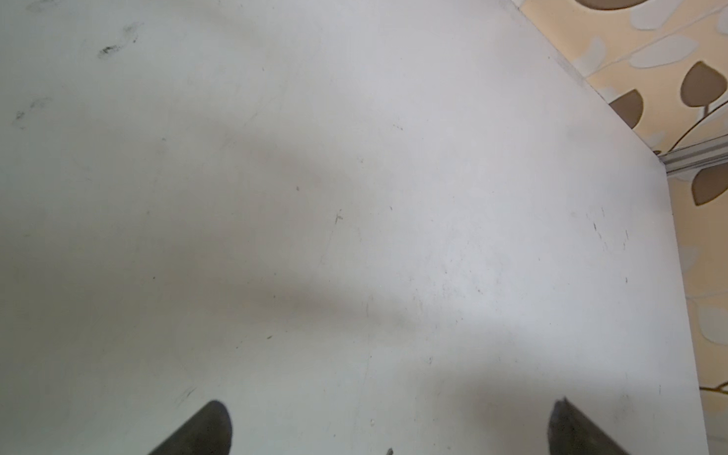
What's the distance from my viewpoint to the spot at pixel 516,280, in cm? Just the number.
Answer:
28
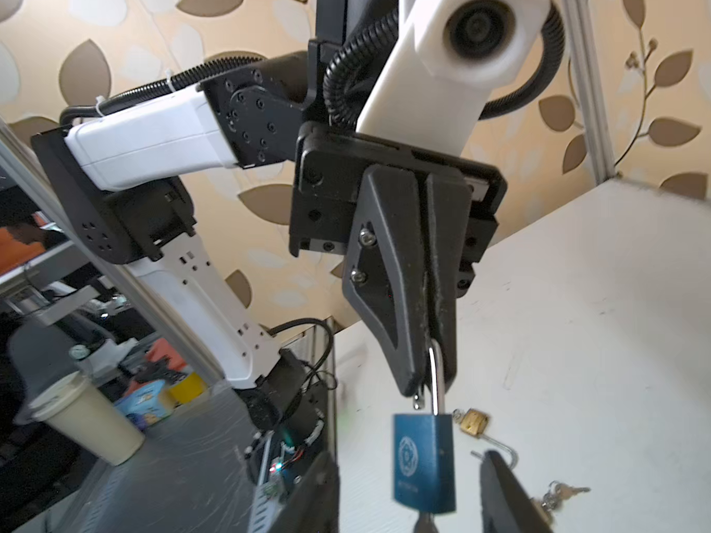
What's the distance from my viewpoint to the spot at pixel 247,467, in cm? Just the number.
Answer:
58
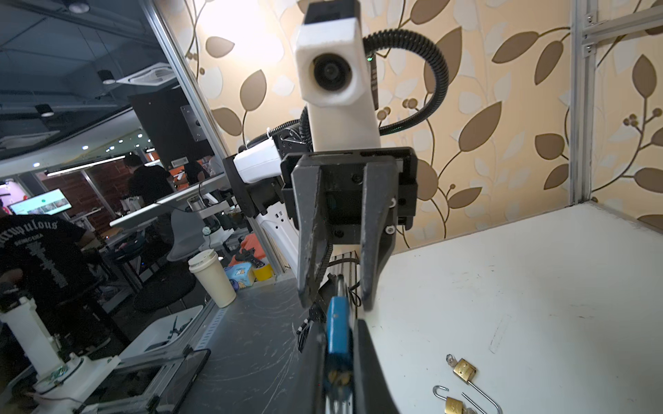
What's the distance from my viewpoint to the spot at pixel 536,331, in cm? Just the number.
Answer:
43
